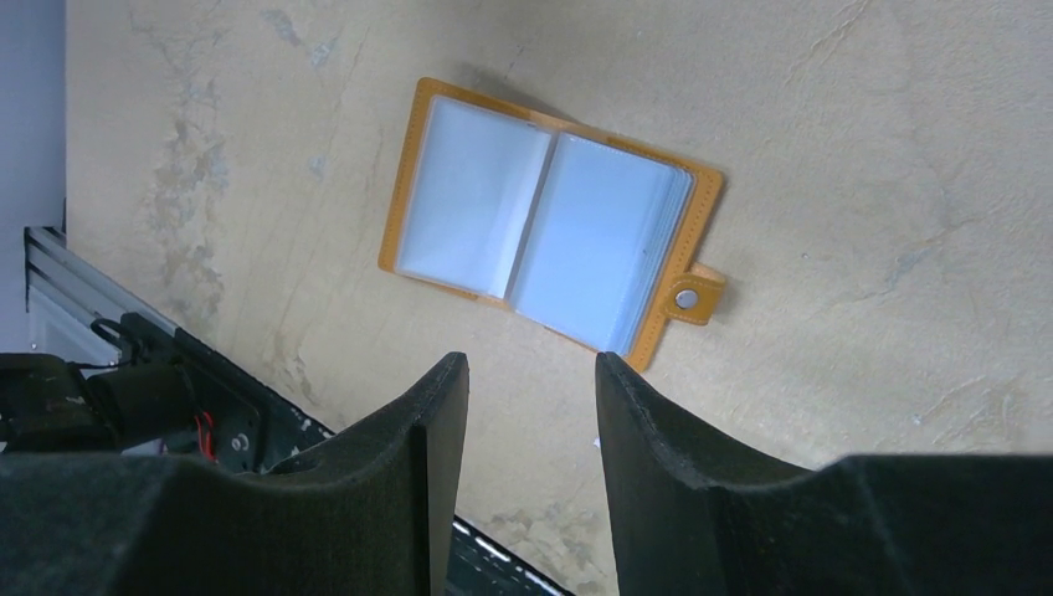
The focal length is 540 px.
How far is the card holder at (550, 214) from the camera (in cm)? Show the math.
Physical size ≈ 16.6 cm
Edges: (399, 172), (723, 286)
Size in the image = √((723 − 399)² + (286 − 172)²) = 343 px
Distance = focal length × physical size / size in the image = 540 × 16.6 / 343 = 26.1 cm
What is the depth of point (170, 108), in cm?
42.4
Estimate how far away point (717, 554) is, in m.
0.056
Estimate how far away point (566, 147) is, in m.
0.258
